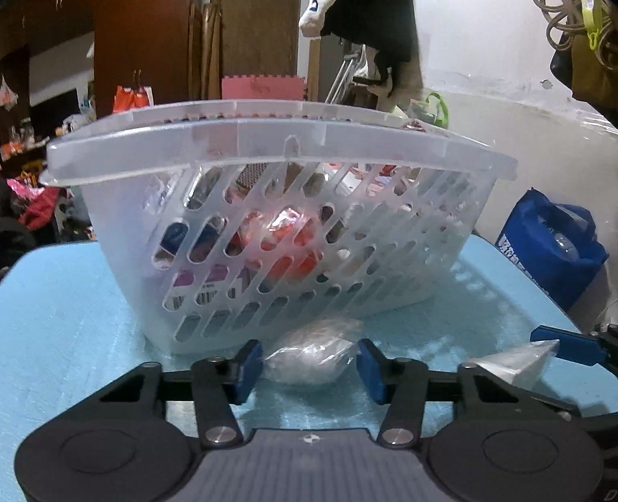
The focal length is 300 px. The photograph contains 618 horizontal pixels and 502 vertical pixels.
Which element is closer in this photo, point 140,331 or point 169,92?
point 140,331

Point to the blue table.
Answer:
[60, 313]

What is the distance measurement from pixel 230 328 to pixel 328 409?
7.1 centimetres

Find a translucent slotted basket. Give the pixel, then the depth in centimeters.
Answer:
[268, 149], 10.1 centimeters

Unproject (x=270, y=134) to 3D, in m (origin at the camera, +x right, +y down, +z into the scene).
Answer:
(-0.014, -0.041, 0.099)

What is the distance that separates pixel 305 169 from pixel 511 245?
63.1cm

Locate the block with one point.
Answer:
[517, 359]

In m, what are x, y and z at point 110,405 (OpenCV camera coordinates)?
(-0.054, 0.040, 0.060)

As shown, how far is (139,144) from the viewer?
8.4 cm

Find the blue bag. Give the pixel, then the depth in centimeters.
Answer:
(549, 249), 44.4 centimeters

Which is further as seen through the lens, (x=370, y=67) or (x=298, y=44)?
(x=298, y=44)

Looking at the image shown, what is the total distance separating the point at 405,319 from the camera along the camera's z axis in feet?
0.685

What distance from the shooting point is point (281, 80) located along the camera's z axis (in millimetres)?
2350

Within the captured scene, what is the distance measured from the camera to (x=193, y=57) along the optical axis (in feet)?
5.873

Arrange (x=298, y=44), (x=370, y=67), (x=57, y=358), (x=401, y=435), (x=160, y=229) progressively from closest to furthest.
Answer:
1. (x=401, y=435)
2. (x=160, y=229)
3. (x=57, y=358)
4. (x=370, y=67)
5. (x=298, y=44)

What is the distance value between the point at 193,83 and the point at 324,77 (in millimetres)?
1107

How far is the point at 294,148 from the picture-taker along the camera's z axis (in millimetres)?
104

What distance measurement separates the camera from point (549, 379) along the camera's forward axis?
15.3cm

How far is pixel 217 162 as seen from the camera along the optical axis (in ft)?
0.317

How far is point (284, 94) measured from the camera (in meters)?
2.415

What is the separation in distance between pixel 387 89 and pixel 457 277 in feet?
4.046
